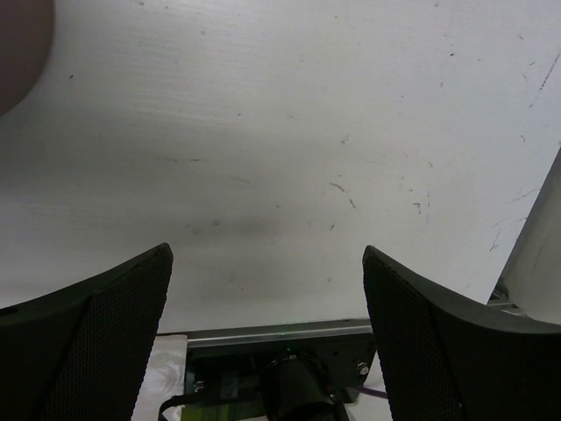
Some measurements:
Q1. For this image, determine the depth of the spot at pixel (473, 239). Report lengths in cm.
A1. 35.2 centimeters.

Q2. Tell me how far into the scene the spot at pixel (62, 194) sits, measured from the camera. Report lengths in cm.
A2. 22.6 centimeters.

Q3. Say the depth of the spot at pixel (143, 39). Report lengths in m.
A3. 0.202 meters.

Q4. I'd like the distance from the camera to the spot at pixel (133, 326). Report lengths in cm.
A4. 11.1 centimeters.

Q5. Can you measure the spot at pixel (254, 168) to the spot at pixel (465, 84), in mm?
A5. 183 millimeters.

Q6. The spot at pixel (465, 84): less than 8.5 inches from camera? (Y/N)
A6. N.

